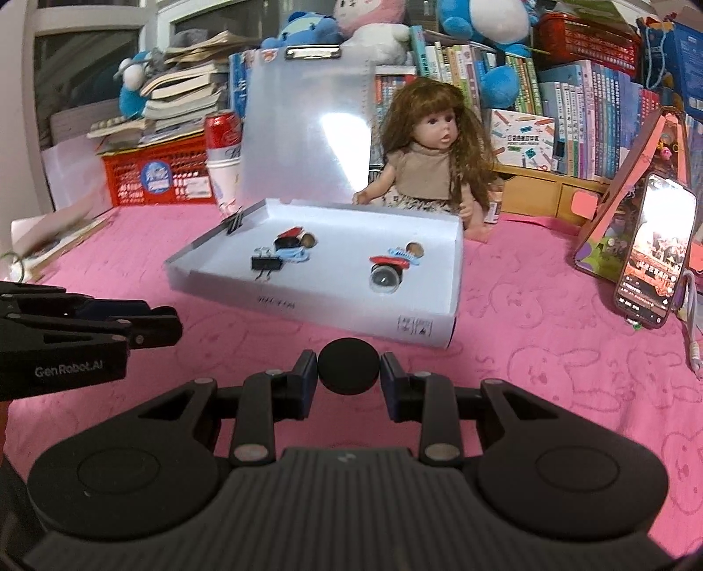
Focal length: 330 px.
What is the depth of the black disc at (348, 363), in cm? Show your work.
Actual size ≈ 2.4 cm
Endpoints: (348, 337), (348, 395)
Apparent size = 395 − 337 = 58 px
Distance = focal length × actual size / apparent size = 330 × 2.4 / 58 = 13.7 cm
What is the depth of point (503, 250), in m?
0.413
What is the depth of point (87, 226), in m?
0.517
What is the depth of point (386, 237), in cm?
42.7
